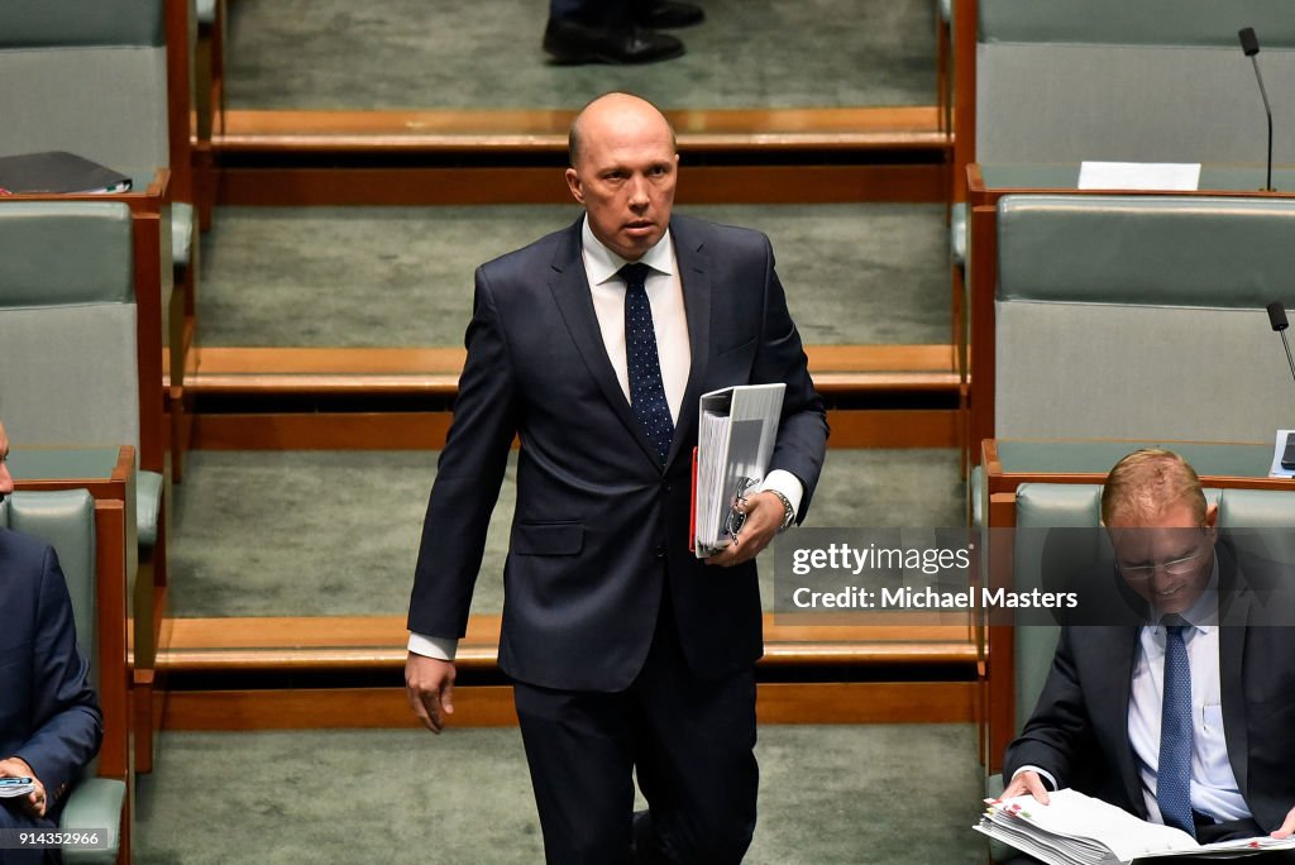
<question>Tell me how far it is between the eyeglasses near (1162, 565) and the dark suit sleeve near (466, 476). I need it in meters.</question>
<answer>0.97 m</answer>
